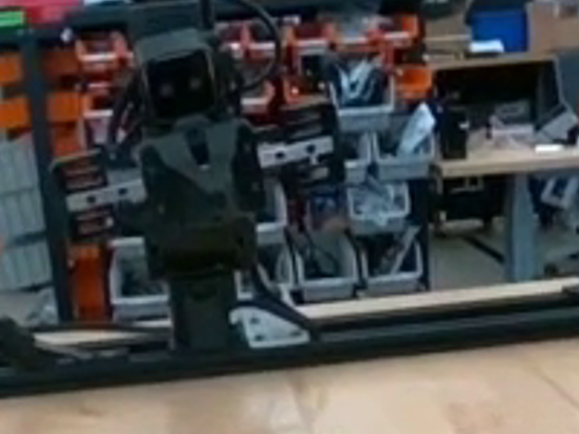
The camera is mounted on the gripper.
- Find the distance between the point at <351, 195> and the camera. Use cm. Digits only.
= 230
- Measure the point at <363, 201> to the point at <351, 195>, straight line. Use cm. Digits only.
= 3
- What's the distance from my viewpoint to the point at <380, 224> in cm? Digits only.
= 232
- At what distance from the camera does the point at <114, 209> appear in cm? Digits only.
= 60
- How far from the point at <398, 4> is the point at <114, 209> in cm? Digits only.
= 184
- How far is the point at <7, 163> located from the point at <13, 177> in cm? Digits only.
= 4
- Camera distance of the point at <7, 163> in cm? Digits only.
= 263
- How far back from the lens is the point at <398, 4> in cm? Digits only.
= 233
